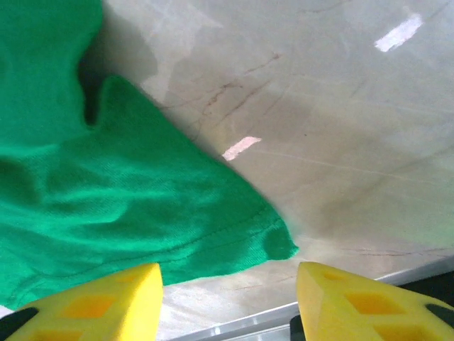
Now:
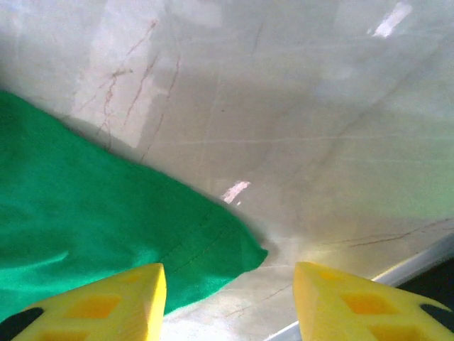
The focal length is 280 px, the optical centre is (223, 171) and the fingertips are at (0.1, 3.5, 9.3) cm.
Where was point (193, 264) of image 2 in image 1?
[231, 246]
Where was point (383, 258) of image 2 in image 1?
[382, 268]
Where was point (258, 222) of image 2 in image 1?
[296, 223]
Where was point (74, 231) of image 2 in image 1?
[134, 201]
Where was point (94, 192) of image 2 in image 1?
[169, 174]
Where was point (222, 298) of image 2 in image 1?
[241, 276]
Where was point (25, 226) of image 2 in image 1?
[93, 190]
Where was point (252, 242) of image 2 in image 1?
[288, 238]
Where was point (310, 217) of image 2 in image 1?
[339, 227]
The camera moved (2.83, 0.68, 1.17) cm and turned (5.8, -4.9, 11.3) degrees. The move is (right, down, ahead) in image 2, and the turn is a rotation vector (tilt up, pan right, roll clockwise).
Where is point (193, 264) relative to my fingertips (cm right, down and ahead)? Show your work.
Match in image 1: (231, 246)
Lens distortion: small
With the camera's turn undone = (231, 246) rotated by (-5.8, 4.9, -11.3) degrees = (274, 272)
Parallax in x = 274 - 193 = 81 px
Pixels from centre = 274 - 223 = 51 px
Depth = (focal length * move right - pixels from centre * move ahead) / parallax = (280 * 2.83 - 51 * 1.17) / 81 = (792.4 - 59.67) / 81 = 732.73 / 81 = 9.0 cm
Right of the camera = (x - centre x) * depth / focal length = (193 - 223) * 9.0 / 280 = -1.0 cm
Down from the camera = (y - centre y) * depth / focal length = (264 - 171) * 9.0 / 280 = 3.0 cm
From the fingertips = (right, down, depth) - fingertips = (-1.0, 3.0, 9.0) - (0.1, 3.5, 9.3) = (-1.1, -0.5, -0.3) cm
If I closed now, would that point be between the fingertips? yes
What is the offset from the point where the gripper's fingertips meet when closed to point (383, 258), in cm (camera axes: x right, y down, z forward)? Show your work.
Match in image 1: (382, 268)
Lens distortion: small
With the camera's turn undone = (382, 268) rotated by (-5.8, 4.9, -11.3) degrees = (443, 268)
Parallax in x = 443 - 383 = 60 px
Pixels from centre = 443 - 223 = 220 px
Depth = (focal length * move right - pixels from centre * move ahead) / parallax = (280 * 2.83 - 220 * 1.17) / 60 = (792.4 - 257.4) / 60 = 535 / 60 = 8.9 cm
Right of the camera = (x - centre x) * depth / focal length = (383 - 223) * 8.9 / 280 = 5.1 cm
Down from the camera = (y - centre y) * depth / focal length = (258 - 171) * 8.9 / 280 = 2.8 cm
From the fingertips = (right, down, depth) - fingertips = (5.1, 2.8, 8.9) - (0.1, 3.5, 9.3) = (5.0, -0.7, -0.4) cm
If I closed now, would that point be between the fingertips? no
